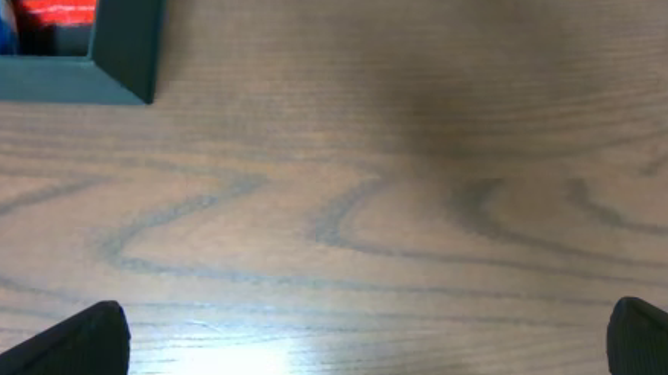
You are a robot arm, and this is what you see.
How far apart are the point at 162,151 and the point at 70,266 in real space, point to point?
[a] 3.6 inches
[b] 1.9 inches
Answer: a
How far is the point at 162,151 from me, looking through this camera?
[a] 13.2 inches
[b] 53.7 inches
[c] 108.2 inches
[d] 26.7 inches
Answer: a
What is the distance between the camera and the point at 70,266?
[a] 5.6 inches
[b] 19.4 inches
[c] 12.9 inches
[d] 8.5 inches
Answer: c
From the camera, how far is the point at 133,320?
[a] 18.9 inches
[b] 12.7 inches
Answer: b
